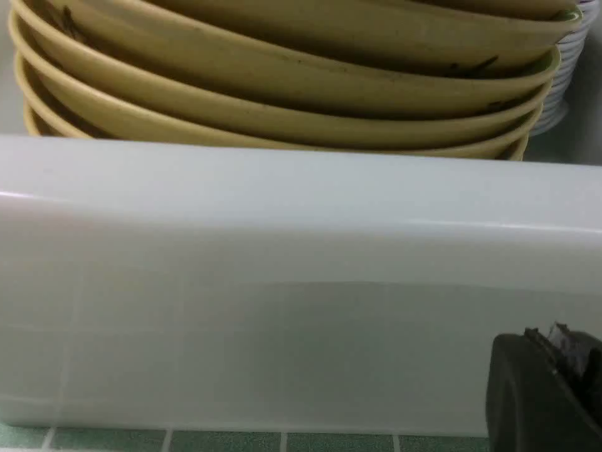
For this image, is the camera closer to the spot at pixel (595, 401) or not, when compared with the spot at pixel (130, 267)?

Yes.

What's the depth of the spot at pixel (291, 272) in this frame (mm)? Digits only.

124

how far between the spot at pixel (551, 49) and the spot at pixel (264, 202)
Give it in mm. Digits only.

128

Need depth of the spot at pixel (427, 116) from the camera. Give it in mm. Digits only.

161

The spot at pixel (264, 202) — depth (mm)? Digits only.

117

